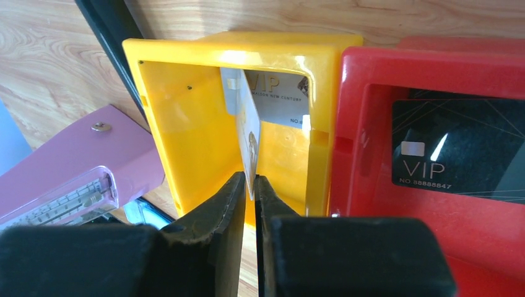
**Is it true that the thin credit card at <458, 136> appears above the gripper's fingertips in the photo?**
yes

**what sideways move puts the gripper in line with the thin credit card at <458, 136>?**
right by 102 mm

